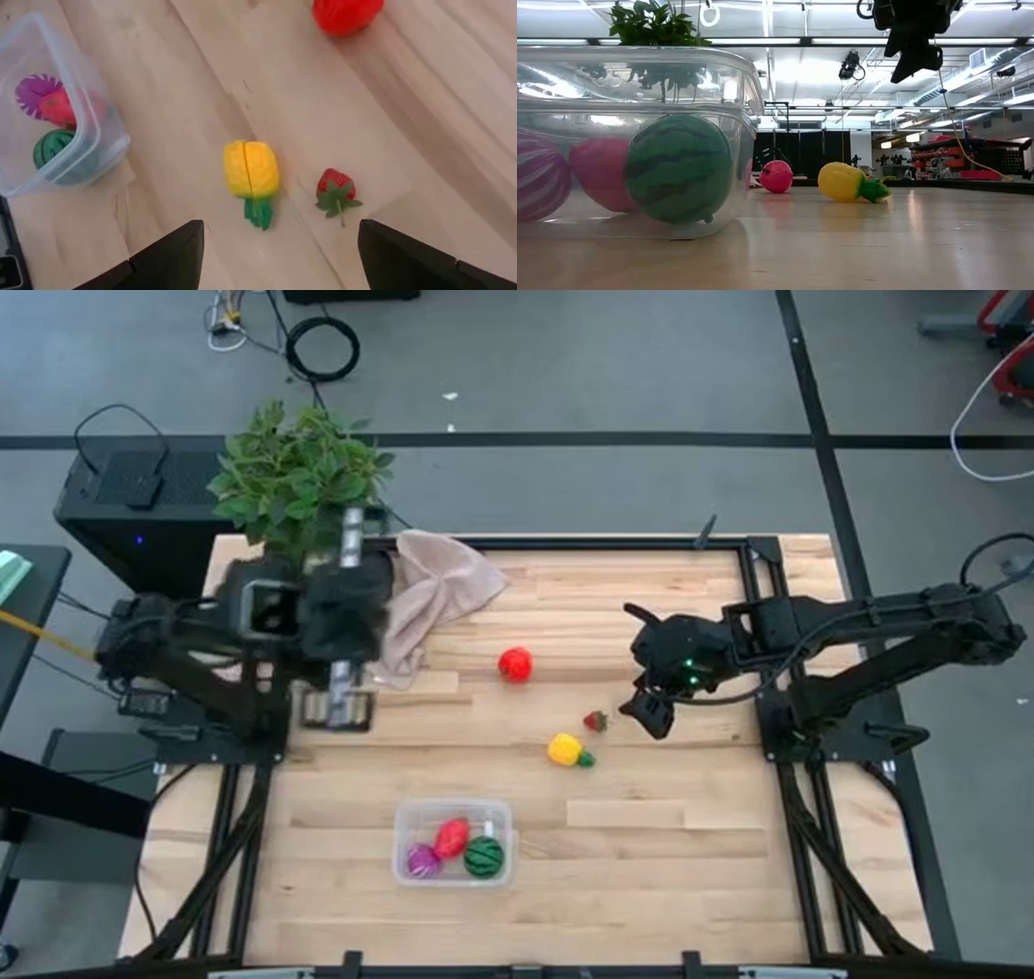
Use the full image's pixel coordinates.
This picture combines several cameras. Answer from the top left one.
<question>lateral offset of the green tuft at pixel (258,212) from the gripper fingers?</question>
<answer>left: 0.9 cm</answer>
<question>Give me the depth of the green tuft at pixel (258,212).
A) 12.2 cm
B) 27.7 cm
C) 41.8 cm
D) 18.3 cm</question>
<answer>B) 27.7 cm</answer>
